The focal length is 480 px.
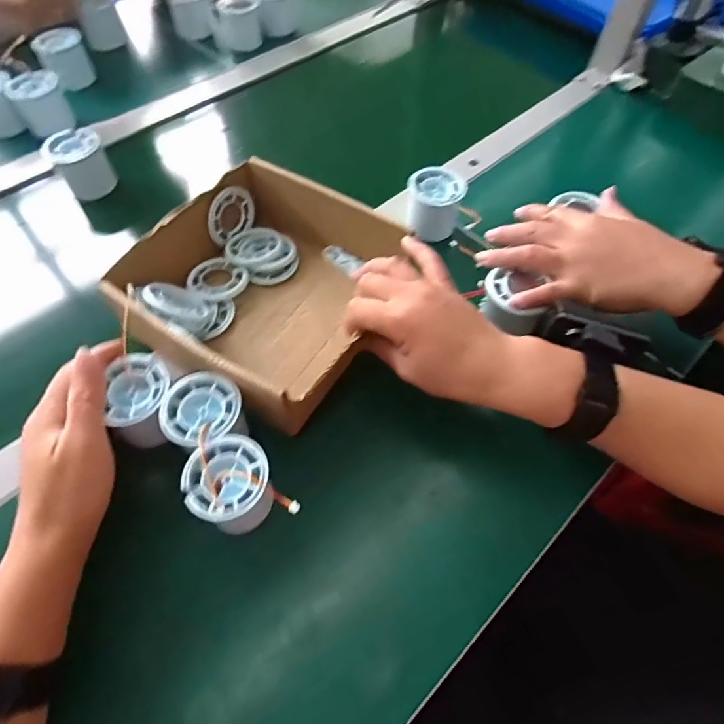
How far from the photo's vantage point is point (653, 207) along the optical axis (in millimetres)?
749

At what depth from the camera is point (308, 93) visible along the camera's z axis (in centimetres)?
100.4

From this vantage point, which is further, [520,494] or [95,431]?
[520,494]

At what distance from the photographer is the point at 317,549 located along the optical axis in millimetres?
427

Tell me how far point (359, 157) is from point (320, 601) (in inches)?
37.14

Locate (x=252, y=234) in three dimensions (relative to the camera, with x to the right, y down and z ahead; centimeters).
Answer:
(-11.0, -12.8, 48.6)

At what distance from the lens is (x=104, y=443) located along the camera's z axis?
1.014 ft

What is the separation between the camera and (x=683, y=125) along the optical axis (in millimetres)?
637

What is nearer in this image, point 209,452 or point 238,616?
point 209,452

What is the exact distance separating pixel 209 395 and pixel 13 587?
0.158 m

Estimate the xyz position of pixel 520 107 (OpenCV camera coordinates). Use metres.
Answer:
(0.290, -0.466, 0.886)

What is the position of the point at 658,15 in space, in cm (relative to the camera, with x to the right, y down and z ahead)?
(39.0, -45.6, 63.6)

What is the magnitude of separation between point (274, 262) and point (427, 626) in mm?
359

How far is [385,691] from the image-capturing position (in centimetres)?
39.6

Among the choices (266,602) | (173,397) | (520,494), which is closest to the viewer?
(173,397)

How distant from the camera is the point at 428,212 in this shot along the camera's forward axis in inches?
18.82

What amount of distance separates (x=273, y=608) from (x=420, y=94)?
946 mm

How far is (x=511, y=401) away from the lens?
1.084ft

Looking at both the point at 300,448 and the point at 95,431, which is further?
the point at 300,448

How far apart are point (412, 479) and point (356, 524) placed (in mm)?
66

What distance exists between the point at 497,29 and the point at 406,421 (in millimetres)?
745

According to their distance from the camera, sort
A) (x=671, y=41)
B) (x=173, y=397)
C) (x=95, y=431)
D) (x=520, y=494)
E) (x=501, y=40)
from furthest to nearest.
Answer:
(x=501, y=40) → (x=671, y=41) → (x=520, y=494) → (x=173, y=397) → (x=95, y=431)

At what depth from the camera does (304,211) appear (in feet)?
1.559
